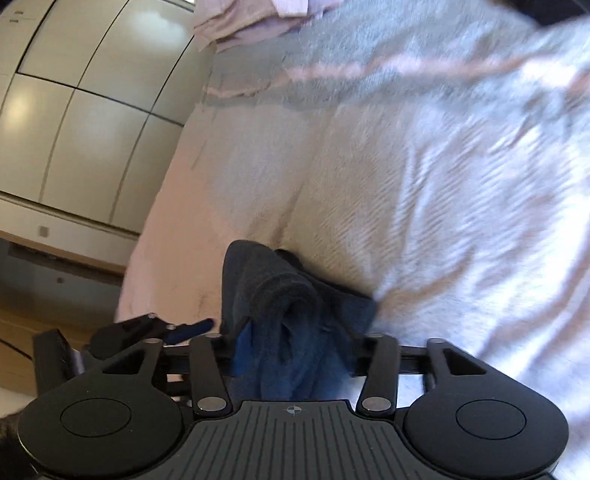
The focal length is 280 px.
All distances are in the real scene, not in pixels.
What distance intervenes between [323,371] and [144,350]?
0.353 ft

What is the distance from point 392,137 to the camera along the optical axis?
208 millimetres

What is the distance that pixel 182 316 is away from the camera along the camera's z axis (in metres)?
0.446

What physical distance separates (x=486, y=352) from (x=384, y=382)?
0.295 feet

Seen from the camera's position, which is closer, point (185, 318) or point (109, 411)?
point (109, 411)

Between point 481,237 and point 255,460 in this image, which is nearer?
point 255,460

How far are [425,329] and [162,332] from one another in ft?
0.675

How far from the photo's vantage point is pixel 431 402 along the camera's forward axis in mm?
51

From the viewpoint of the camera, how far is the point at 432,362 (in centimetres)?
7.1

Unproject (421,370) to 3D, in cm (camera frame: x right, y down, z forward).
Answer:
(4.2, 4.3, 7.9)

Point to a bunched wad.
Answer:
(291, 315)

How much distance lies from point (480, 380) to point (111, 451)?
8.7cm

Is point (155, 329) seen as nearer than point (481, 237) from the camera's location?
No

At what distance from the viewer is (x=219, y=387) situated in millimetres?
61

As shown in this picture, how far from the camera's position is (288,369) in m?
0.147

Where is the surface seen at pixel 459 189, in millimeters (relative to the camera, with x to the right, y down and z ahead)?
(104, -32, 152)

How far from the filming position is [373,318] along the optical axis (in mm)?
157

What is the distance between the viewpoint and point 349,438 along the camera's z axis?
0.044 m
